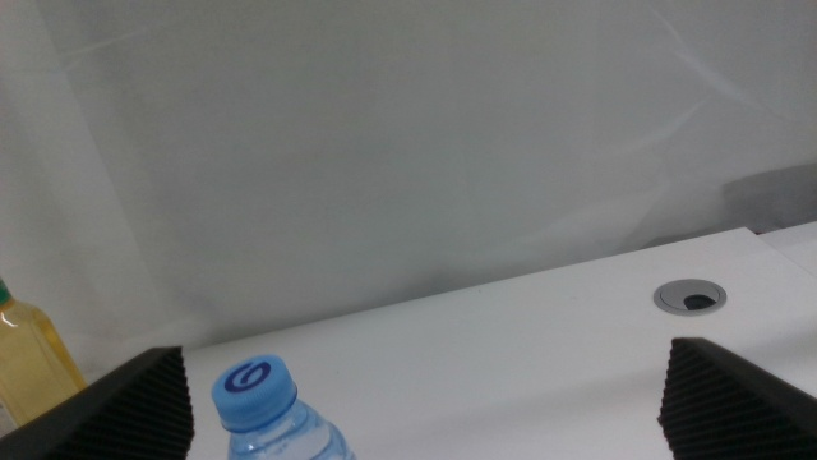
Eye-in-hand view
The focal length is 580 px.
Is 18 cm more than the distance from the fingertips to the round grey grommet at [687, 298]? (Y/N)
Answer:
N
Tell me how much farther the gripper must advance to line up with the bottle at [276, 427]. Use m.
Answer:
~0.084 m
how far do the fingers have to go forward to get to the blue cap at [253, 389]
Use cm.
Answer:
~8.8 cm
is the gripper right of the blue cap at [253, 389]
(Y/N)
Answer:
Y
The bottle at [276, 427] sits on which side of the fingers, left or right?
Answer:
left
